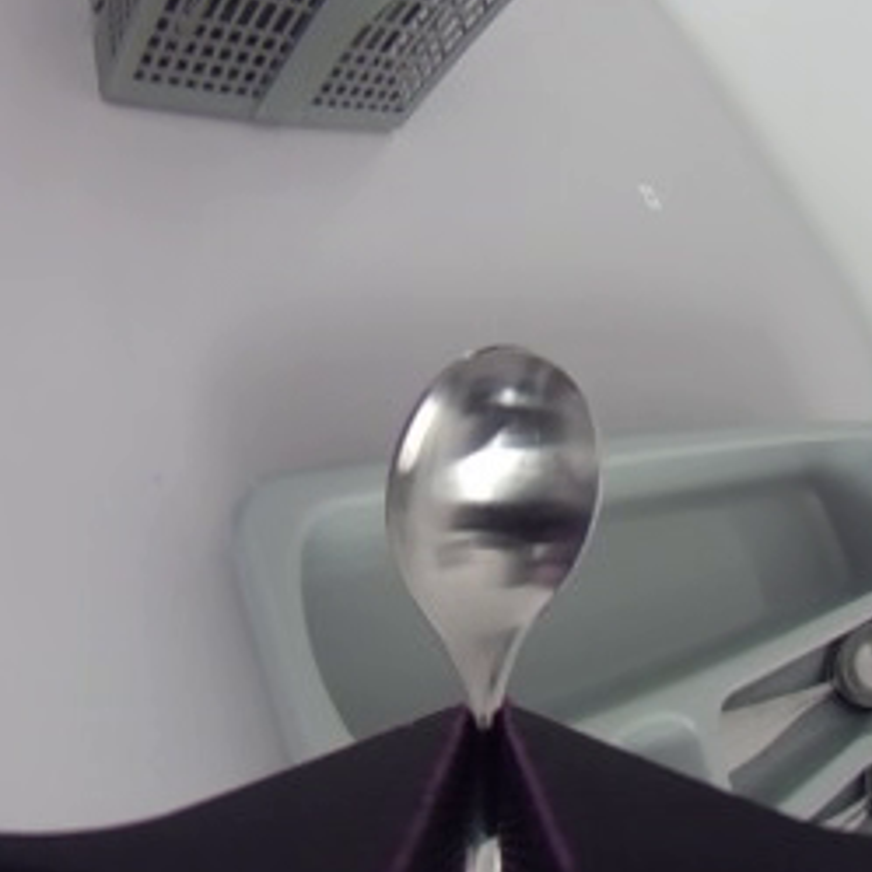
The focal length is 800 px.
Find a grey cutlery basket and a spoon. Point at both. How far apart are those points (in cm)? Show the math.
Grey cutlery basket: at (271, 22), depth ≈ 23.9 cm
Spoon: at (499, 467), depth ≈ 9.7 cm
Gap in the image plane ≈ 18.8 cm
Depth gap = 23.9 - 9.7 = 14.2 cm
Total distance = √(gap in the image plane² + depth gap²) = √(18.8² + 14.2²) = 23.6 cm
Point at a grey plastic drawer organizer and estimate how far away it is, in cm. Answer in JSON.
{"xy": [754, 551], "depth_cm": 37.5}
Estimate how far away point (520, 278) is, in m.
0.351
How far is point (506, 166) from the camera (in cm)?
38.3
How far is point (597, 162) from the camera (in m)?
0.445
